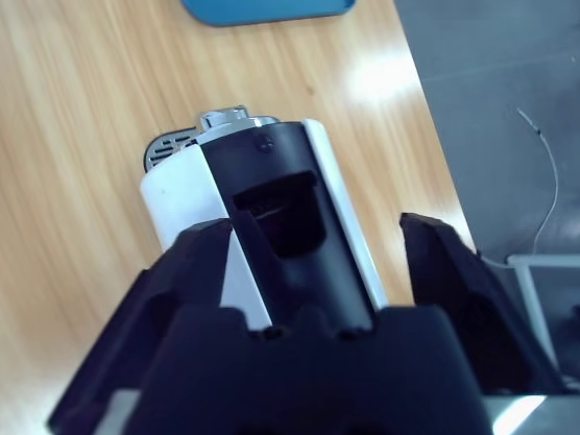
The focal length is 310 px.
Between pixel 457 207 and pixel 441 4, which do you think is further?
pixel 441 4

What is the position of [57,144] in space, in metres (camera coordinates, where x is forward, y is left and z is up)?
(0.298, 0.212, 0.066)

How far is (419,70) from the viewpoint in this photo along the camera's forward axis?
153.1 cm

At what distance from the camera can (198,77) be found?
352 millimetres

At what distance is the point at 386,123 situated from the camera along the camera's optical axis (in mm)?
439

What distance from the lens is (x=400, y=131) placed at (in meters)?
0.447

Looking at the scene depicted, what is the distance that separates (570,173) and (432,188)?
2.191 m

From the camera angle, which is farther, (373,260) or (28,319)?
(373,260)

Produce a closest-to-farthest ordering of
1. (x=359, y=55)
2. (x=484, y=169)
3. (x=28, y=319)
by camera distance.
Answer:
1. (x=28, y=319)
2. (x=359, y=55)
3. (x=484, y=169)

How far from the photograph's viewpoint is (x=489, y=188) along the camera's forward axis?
1.620 meters

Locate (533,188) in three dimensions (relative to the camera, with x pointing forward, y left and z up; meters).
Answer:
(1.757, -1.443, 0.175)

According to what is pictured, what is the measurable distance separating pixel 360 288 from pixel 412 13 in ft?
6.072

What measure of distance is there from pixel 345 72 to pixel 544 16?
100.13 inches

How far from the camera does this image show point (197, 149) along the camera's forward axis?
132mm

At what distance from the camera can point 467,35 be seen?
1.689 metres

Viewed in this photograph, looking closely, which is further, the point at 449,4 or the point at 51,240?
the point at 449,4

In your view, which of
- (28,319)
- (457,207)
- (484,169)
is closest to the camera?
(28,319)

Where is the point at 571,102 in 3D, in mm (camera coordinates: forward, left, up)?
(2015, -1919, 789)

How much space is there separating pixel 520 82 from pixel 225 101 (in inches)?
85.37

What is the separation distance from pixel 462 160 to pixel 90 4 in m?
1.657

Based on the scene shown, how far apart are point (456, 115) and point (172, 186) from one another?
1793 millimetres

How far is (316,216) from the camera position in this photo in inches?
5.93

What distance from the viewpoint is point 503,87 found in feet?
5.744
